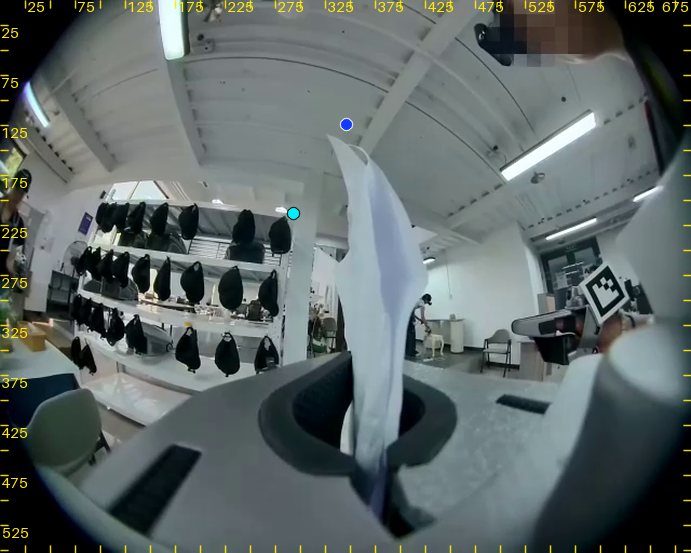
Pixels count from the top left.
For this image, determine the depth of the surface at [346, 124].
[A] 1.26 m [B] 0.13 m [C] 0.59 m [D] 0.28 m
A
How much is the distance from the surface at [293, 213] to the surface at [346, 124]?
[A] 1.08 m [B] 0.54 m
A
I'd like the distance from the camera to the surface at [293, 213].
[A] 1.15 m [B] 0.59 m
A
